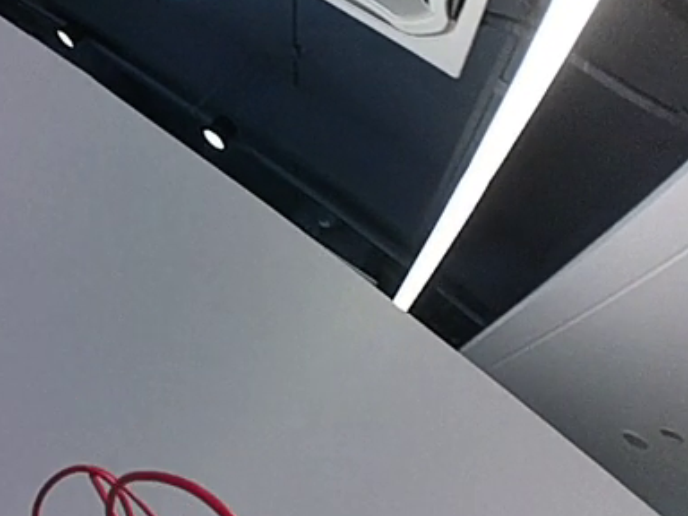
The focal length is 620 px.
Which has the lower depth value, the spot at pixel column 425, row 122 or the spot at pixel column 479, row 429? The spot at pixel column 479, row 429.
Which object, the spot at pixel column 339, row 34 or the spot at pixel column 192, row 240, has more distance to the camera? The spot at pixel column 339, row 34.
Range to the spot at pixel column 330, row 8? 3.40 meters.
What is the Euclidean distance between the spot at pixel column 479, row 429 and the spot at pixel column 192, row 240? 0.34 meters.
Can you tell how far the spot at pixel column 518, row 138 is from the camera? 2.05 meters.
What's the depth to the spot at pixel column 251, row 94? 4.26 meters.
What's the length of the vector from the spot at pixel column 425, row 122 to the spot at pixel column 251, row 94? 1.31 meters.
